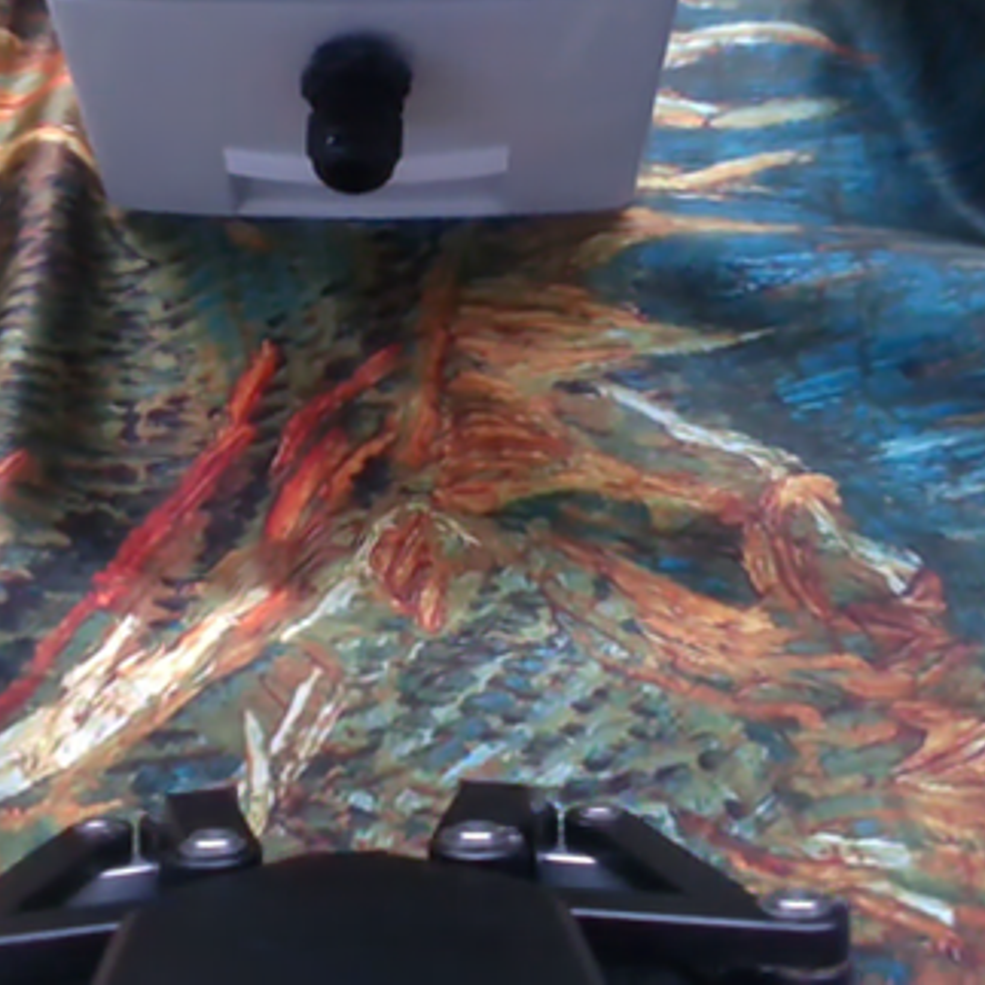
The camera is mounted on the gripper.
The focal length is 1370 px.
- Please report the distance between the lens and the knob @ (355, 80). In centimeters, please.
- Approximately 35.3 cm
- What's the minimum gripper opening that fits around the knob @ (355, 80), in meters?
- Approximately 0.023 m
